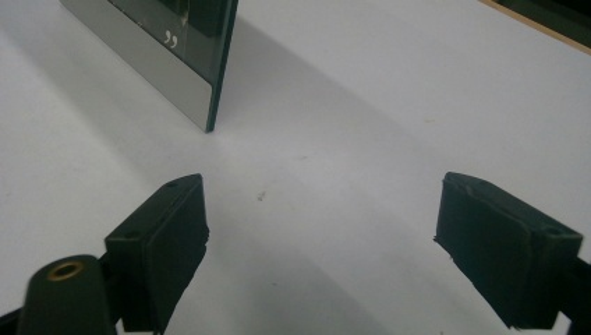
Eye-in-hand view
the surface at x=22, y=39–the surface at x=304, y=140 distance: 17.8 cm
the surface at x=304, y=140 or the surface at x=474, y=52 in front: the surface at x=304, y=140
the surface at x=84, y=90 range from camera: 16.6 cm
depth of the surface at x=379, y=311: 12.7 cm
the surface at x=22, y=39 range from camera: 18.0 cm
